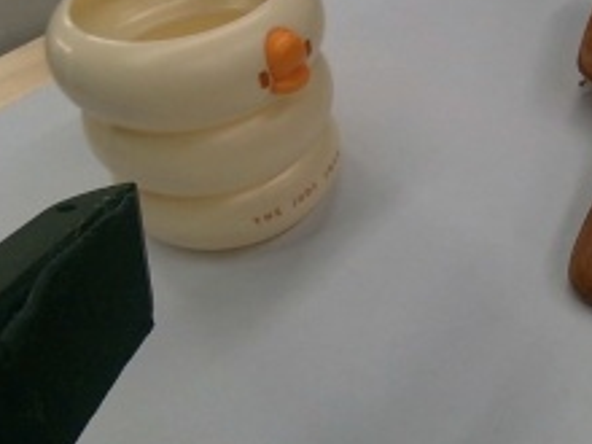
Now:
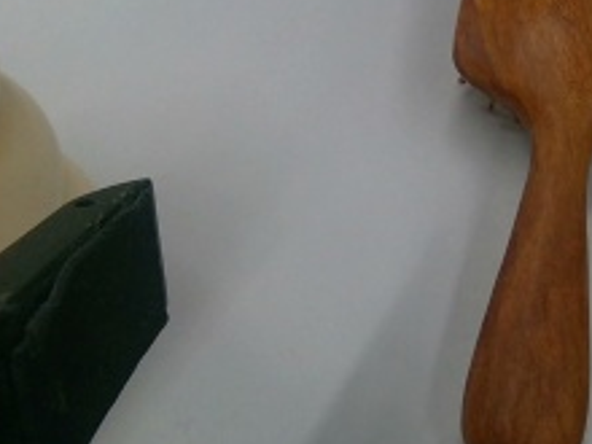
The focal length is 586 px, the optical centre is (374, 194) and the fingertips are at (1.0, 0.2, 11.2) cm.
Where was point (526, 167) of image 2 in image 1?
out of view
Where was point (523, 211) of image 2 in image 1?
out of view
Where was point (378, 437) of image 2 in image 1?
[509, 277]
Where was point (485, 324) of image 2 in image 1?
[590, 212]
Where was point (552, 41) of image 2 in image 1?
out of view
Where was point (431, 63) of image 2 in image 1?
[558, 74]
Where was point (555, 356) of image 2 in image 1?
out of view
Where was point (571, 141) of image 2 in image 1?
out of view
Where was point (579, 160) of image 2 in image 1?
out of view
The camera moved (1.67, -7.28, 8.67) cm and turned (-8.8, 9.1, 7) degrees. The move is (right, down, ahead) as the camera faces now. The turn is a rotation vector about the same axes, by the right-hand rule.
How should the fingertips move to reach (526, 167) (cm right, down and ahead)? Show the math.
Match in image 1: out of view, so can't triangulate
Depth ≈ 20.7 cm
Right of the camera = (x − centre x) × depth ÷ focal length = (526 − 374) × 20.7 ÷ 586 = 5.4 cm
Down from the camera = (y − centre y) × depth ÷ focal length = (167 − 194) × 20.7 ÷ 586 = -1.0 cm
From the fingertips = (right, down, depth) − fingertips = (5.4, -1.0, 20.7) − (1.0, 0.2, 11.2) = (4.4, -1.2, 9.5) cm
Between the fingers? no
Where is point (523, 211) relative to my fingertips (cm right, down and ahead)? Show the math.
Match in image 1: out of view, so can't triangulate
Depth ≈ 17.2 cm
Right of the camera = (x − centre x) × depth ÷ focal length = (523 − 374) × 17.2 ÷ 586 = 4.4 cm
Down from the camera = (y − centre y) × depth ÷ focal length = (211 − 194) × 17.2 ÷ 586 = 0.5 cm
From the fingertips = (right, down, depth) − fingertips = (4.4, 0.5, 17.2) − (1.0, 0.2, 11.2) = (3.4, 0.3, 6.0) cm
Between the fingers? no
